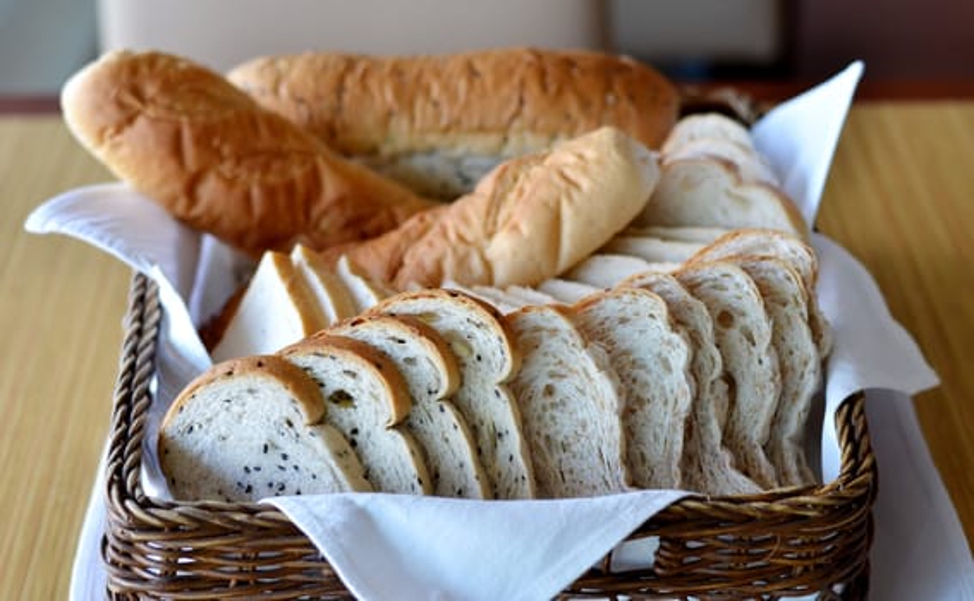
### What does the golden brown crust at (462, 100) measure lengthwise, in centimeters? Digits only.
26.0

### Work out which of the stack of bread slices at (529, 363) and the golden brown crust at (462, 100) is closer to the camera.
stack of bread slices

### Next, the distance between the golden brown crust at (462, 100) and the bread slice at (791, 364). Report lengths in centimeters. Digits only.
32.6

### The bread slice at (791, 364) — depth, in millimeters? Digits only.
1040

